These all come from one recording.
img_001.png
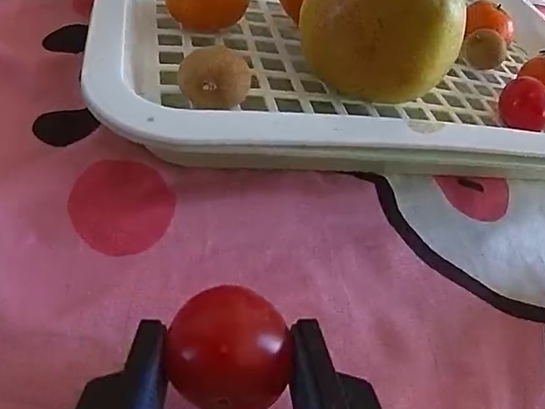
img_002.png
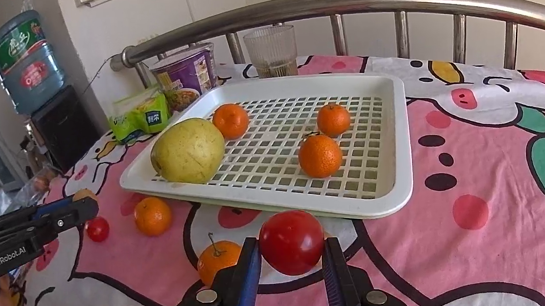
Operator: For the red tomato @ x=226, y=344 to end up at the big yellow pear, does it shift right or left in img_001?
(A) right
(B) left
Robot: (A) right
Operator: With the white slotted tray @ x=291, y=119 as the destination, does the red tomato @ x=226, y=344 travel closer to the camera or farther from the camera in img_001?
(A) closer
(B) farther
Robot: (B) farther
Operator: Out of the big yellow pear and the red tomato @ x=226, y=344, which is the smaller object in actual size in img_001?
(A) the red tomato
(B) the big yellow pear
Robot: (A) the red tomato
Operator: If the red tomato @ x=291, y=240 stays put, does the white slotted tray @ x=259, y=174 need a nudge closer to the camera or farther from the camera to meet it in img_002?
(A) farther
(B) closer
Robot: (B) closer
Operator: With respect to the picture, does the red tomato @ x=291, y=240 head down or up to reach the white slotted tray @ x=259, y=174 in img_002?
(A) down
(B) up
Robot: (B) up
